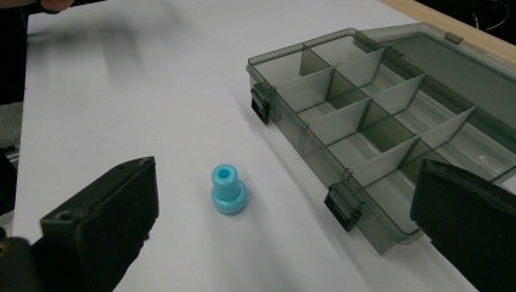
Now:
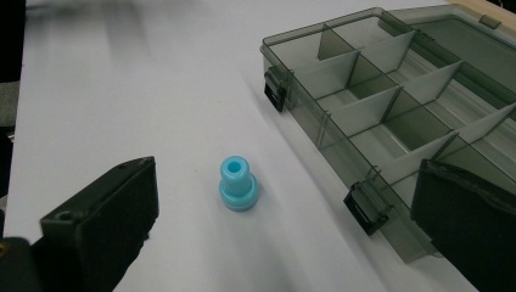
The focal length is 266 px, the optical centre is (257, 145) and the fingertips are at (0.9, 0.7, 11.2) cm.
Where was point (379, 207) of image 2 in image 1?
[352, 204]
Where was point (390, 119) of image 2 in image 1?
[366, 127]
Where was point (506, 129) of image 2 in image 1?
[468, 133]
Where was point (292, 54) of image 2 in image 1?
[276, 71]
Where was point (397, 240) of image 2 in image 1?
[371, 233]
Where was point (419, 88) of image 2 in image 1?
[388, 99]
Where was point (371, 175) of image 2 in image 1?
[345, 177]
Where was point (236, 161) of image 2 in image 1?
[226, 168]
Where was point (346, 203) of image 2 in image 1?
[326, 204]
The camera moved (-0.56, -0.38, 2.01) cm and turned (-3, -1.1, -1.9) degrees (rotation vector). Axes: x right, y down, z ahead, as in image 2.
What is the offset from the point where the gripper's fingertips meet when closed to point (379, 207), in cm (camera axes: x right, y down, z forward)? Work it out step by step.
Same point in image 1: (352, 204)
Lens distortion: small
Without the rotation = (352, 204) rotated by (3, 1.1, 1.9) degrees = (355, 193)
Parallax in x = 355 - 379 = -24 px
Pixels from centre = 355 - 257 = 98 px
Depth = (focal length · move right - pixels from centre · move ahead) / parallax = (266 · (-0.56) - 98 · 2.01) / (-24) = (-148.96 - 196.98) / (-24) = -345.94 / (-24) = 14.4 cm
Right of the camera = (x - centre x) · depth / focal length = (379 - 257) · 14.4 / 266 = 6.6 cm
Down from the camera = (y - centre y) · depth / focal length = (207 - 145) · 14.4 / 266 = 3.4 cm
Offset = (right, down, depth) - fingertips = (6.6, 3.4, 14.4) - (0.9, 0.7, 11.2) = (5.7, 2.7, 3.2) cm
Between the fingers? no
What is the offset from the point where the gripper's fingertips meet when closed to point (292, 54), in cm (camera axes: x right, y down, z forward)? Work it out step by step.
Same point in image 1: (276, 71)
Lens distortion: small
Without the rotation = (276, 71) rotated by (3, 1.1, 1.9) degrees = (284, 56)
Parallax in x = 284 - 292 = -8 px, too small to triangulate
Depth by eye ≈ 24.7 cm
Right of the camera ≈ 3.3 cm
Down from the camera ≈ -8.6 cm
Offset = (right, down, depth) - fingertips = (3.3, -8.6, 24.7) - (0.9, 0.7, 11.2) = (2.4, -9.3, 13.5) cm
Between the fingers? no
